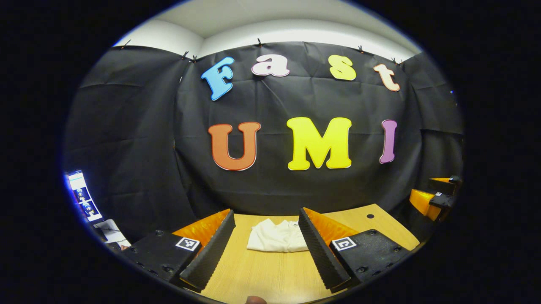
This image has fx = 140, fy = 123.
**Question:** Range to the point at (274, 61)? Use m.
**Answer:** Roughly 0.650 metres from the viewpoint.

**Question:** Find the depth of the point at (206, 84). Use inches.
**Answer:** About 28.5 inches from the camera.

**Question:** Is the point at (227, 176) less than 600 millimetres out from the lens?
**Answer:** nope

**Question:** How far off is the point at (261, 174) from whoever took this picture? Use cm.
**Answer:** I'd say 73.8 centimetres.

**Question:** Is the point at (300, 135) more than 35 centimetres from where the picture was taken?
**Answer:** yep

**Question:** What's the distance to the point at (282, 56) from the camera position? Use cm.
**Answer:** Somewhere near 64.2 centimetres.

